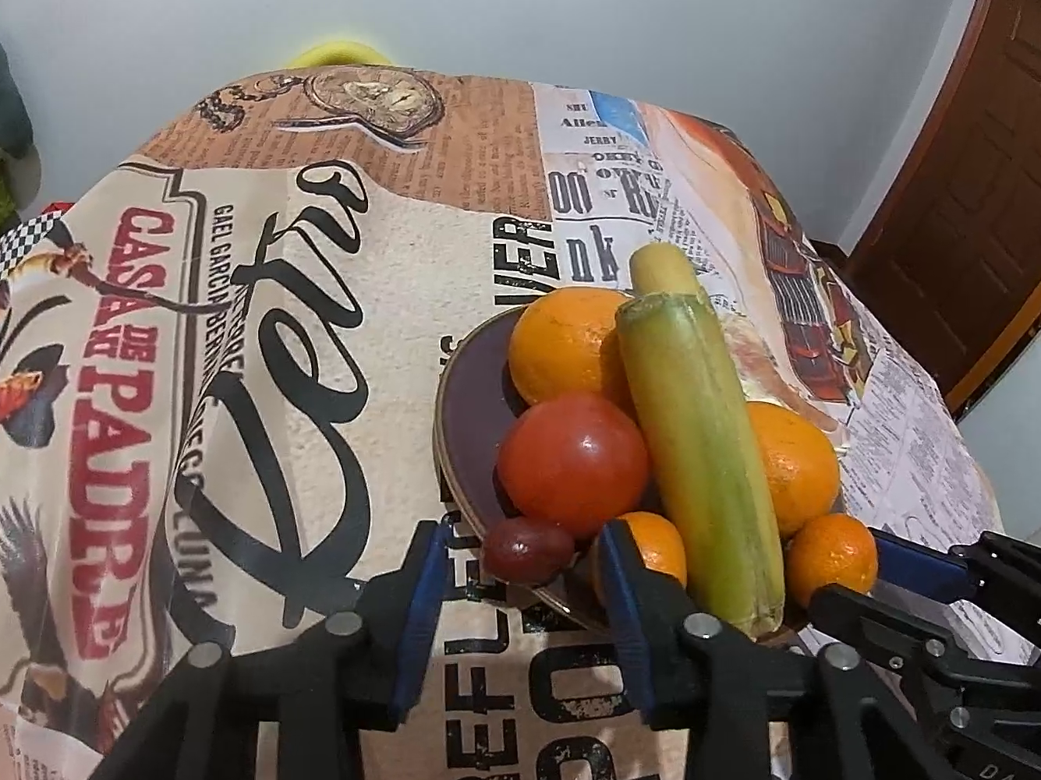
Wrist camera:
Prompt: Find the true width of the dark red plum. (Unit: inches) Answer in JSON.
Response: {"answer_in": 1.0}

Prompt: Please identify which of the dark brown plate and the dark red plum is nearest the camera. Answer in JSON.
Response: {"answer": "dark red plum"}

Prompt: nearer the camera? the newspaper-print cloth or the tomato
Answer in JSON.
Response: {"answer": "tomato"}

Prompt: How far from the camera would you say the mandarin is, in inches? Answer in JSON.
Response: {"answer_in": 5.2}

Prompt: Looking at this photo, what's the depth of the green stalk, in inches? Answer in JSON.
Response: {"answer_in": 5.2}

